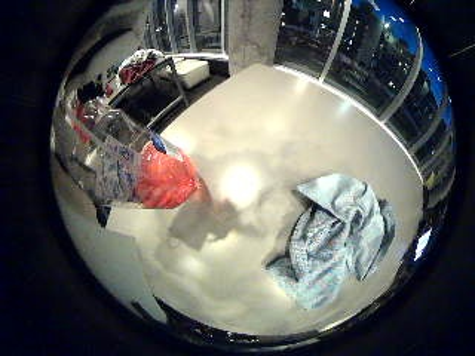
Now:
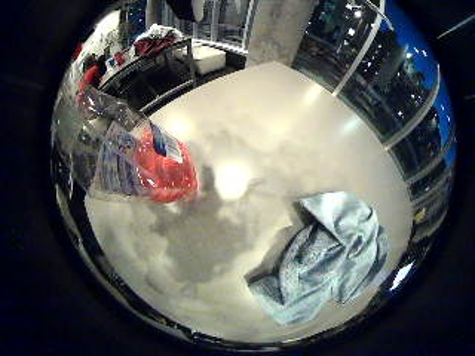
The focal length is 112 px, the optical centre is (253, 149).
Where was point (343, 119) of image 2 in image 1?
[334, 103]
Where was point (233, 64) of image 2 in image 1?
[218, 72]
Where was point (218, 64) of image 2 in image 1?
[203, 75]
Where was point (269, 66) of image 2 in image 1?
[253, 69]
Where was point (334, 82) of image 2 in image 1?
[319, 67]
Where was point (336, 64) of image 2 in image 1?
[318, 49]
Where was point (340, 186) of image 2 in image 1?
[340, 167]
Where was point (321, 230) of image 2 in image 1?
[320, 211]
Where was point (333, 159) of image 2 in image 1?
[325, 144]
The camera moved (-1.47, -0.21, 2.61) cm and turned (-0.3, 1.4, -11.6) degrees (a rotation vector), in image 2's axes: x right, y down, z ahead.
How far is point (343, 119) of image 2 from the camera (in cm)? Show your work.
Match in image 1: (334, 103)
Lens distortion: too large to triangulate
Depth by eye ≈ 34.3 cm
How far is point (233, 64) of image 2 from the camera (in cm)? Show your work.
Match in image 1: (218, 72)
Lens distortion: too large to triangulate
Depth by eye ≈ 179.5 cm
